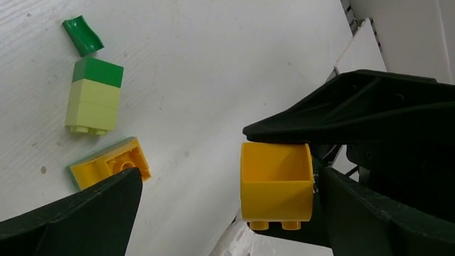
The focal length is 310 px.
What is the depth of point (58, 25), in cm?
26.4
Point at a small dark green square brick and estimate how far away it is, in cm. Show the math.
Location: (91, 68)
Endpoints: (74, 69), (122, 74)
Apparent span = √((122 − 74)² + (74 − 69)²) = 48 px
Actual span ≈ 4.0 cm
Distance from the camera = focal length × actual span / apparent span = 310 × 4.0 / 48 = 25.8 cm
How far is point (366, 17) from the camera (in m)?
0.68
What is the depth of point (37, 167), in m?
0.26
